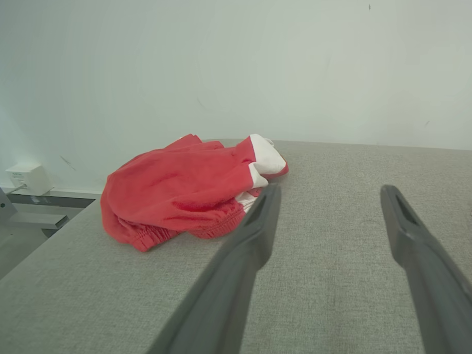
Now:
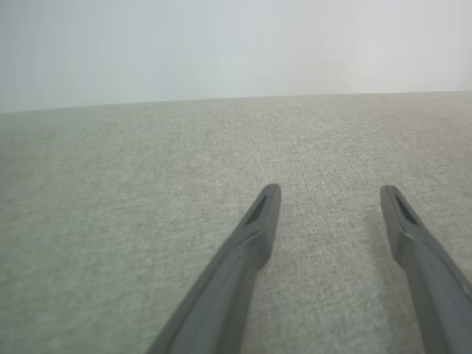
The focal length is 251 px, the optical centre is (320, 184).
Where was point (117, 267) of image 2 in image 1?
[344, 200]
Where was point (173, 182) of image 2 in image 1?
[352, 181]
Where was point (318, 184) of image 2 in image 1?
[405, 190]
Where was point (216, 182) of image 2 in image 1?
[367, 183]
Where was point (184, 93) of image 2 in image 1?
[325, 136]
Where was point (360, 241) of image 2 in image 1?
[418, 208]
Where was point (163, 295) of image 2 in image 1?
[359, 208]
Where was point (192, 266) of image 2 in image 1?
[365, 203]
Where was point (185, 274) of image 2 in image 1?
[363, 205]
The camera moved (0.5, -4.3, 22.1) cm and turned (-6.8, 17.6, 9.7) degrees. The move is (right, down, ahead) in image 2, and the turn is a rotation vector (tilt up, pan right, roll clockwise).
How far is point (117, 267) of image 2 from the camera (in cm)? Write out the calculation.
Same point in image 1: (344, 200)
Lens distortion: too large to triangulate
Depth ≈ 8.4 cm
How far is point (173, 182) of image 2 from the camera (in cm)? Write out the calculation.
Same point in image 1: (352, 181)
Lens distortion: small
Corrected for the turn = (352, 181) rotated by (6.8, -17.6, -9.7) degrees = (271, 152)
Parallax in x = 271 − 173 = 98 px
Pixels from centre = 271 − 320 = -49 px
Depth = (focal length × move right − pixels from centre × move ahead) / parallax = (251 × 0.5 − (-49) × 22.1) / 98 = (125.5 − (-1082.9)) / 98 = 1208.4 / 98 = 12.3 cm
